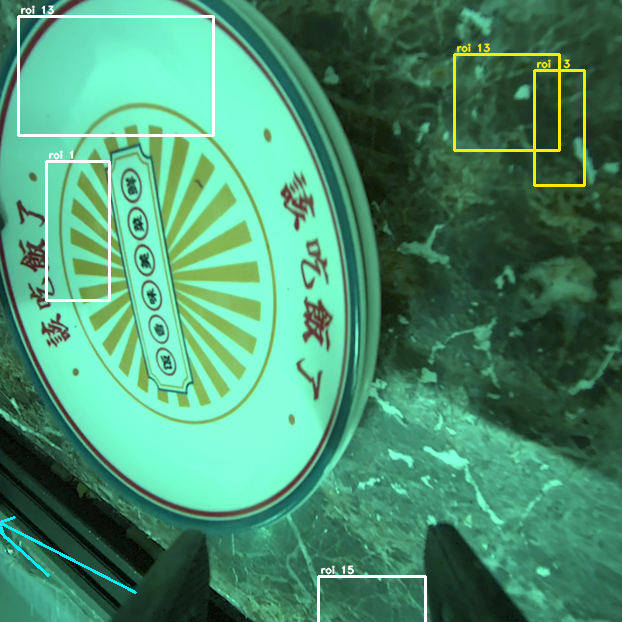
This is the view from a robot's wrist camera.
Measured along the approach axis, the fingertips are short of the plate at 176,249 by 8 centimeters.
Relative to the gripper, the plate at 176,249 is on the left.
